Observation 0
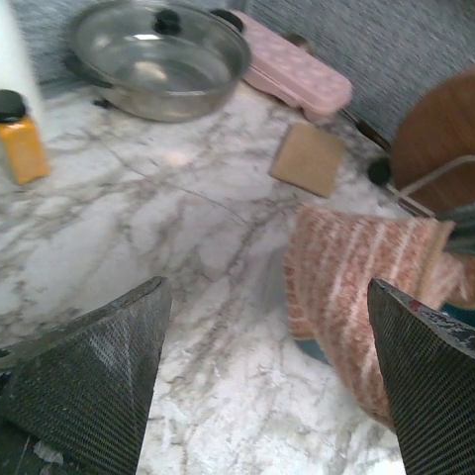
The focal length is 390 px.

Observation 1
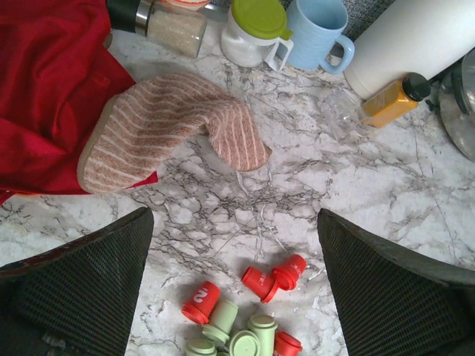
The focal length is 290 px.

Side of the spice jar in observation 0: left.
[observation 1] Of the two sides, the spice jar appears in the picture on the right.
